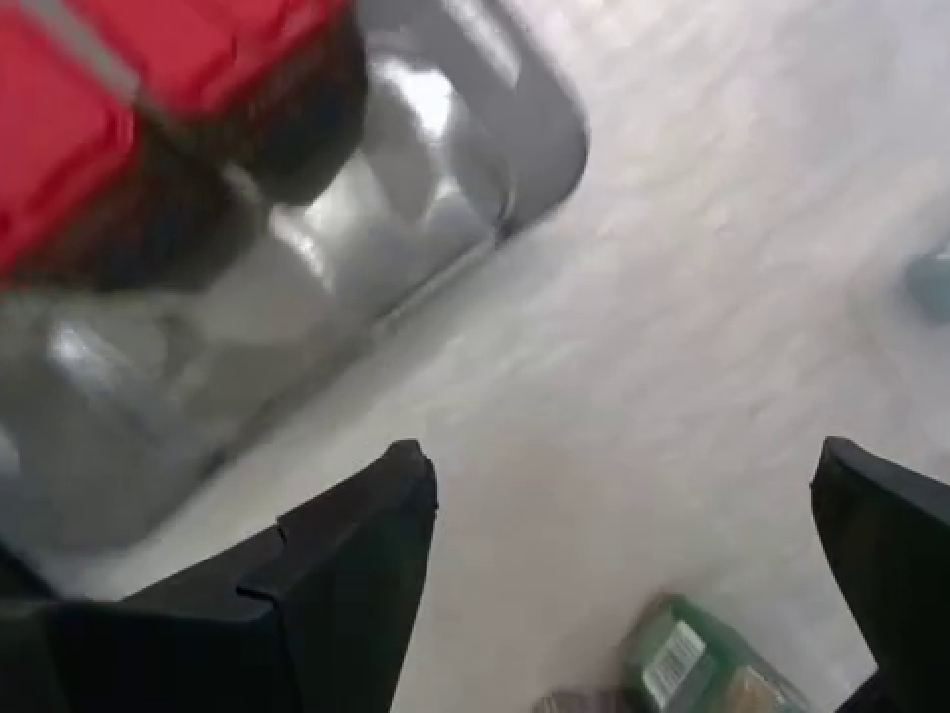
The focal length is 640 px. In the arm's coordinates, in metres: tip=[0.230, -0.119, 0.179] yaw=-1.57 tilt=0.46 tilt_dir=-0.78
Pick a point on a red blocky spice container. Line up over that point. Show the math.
Red blocky spice container: at (72, 204)
Spot straight below the gripper: (453, 396)
Error right in the image ≈ -0.117 m
Error up in the image ≈ 0.062 m
Image right, in the arm's axes = (cos(yaw), sin(yaw)) = (cos(-1.57), sin(-1.57)) = (0.001, -1.000)
Image up, in the arm's axes = (-sin(yaw), cos(yaw)) = (1.000, 0.001)
Move = error right * image right + error up * image up = -0.117 * (0.001, -1.000) + 0.062 * (1.000, 0.001) = (0.062, 0.117) m
Goal = tip + move = (0.230, -0.119) + (0.062, 0.117) = (0.292, -0.002) m
Length of the move = sqrt(0.062^2 + 0.117^2) = 0.132 m
Lined up already (within 0.02 m)? 0.132 >= 0.02, so no
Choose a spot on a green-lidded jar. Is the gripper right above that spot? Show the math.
Green-lidded jar: at (701, 672)
Spot straight below the gripper: (453, 396)
Error right in the image ≈ 0.075 m
Error up in the image ≈ -0.095 m
Image right, in the arm's axes = (cos(yaw), sin(yaw)) = (cos(-1.57), sin(-1.57)) = (0.001, -1.000)
Image up, in the arm's axes = (-sin(yaw), cos(yaw)) = (1.000, 0.001)
Move = error right * image right + error up * image up = 0.075 * (0.001, -1.000) + (-0.095) * (1.000, 0.001) = (-0.095, -0.075) m
Goal = tip + move = (0.230, -0.119) + (-0.095, -0.075) = (0.135, -0.194) m
Length of the move = sqrt((-0.095)^2 + (-0.075)^2) = 0.121 m
Lined up (within 0.02 m)? 0.121 >= 0.02, so no
